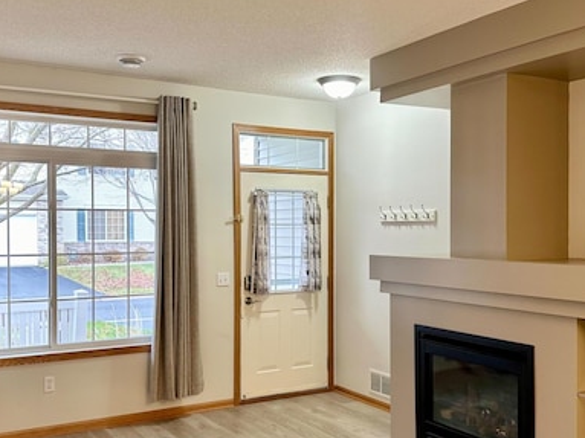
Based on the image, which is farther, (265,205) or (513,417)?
(265,205)

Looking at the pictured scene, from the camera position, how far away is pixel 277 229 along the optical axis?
582cm

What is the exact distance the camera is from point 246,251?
5688mm

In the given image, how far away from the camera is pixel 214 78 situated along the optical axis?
519 cm

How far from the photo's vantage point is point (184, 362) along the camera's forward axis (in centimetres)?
521

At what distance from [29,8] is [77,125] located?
1.54m

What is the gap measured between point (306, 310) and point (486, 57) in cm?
295

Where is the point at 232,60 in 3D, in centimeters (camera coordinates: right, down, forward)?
(-39, -105, 461)

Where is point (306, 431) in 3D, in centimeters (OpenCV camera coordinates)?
(10, 151, 486)

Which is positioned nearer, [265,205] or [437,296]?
[437,296]

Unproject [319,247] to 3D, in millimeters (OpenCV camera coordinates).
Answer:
(240, 254, 5967)

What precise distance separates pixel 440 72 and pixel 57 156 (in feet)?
8.99

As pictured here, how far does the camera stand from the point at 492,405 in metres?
3.71

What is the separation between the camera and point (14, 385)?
475 cm

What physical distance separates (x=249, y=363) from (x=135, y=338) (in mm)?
982

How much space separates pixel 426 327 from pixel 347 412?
1574 mm

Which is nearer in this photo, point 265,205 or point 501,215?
point 501,215

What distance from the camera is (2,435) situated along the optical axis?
4693 millimetres

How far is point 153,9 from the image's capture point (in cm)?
359

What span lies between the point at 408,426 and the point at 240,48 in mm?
2570

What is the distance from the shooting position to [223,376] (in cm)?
556
